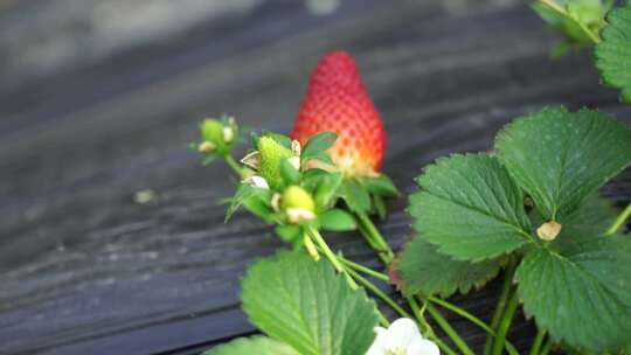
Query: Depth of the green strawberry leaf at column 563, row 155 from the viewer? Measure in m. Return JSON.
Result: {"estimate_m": 0.430}
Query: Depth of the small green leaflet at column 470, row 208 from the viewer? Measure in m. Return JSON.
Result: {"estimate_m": 0.423}
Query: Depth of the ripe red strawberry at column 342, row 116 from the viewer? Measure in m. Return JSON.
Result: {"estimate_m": 0.524}
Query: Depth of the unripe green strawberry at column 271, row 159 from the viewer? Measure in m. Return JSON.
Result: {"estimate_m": 0.395}
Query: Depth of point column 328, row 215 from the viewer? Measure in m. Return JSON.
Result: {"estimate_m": 0.370}
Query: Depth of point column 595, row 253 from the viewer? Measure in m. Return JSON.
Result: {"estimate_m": 0.403}
